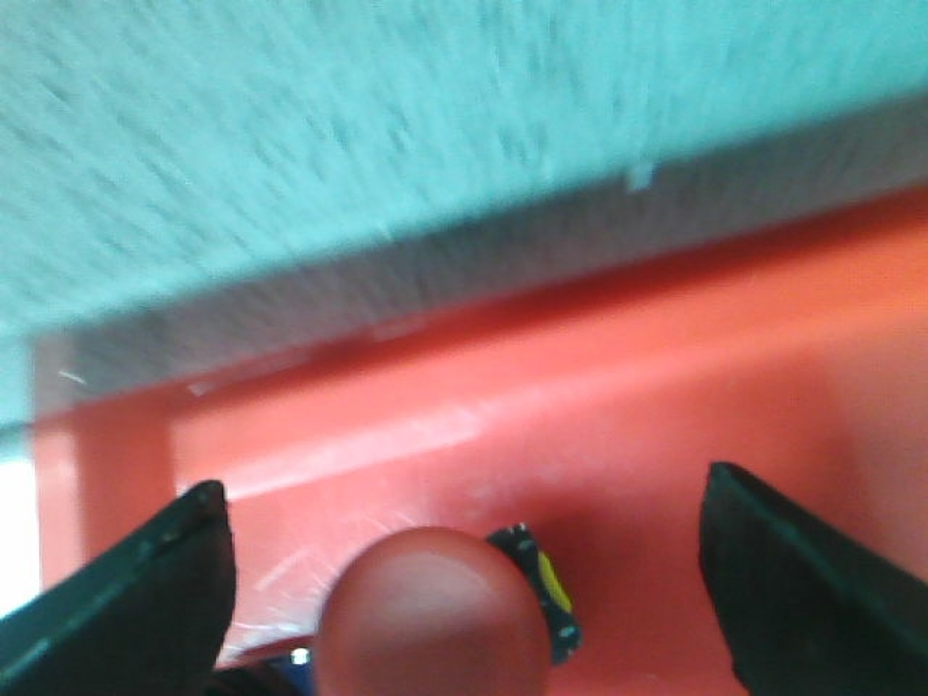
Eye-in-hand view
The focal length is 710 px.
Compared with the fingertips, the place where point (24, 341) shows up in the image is higher.
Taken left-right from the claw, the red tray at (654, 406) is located 4.6 cm to the right.
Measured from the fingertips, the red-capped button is 1.8 cm away.
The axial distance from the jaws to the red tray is 6.0 cm.
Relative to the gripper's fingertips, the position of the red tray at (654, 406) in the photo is higher.
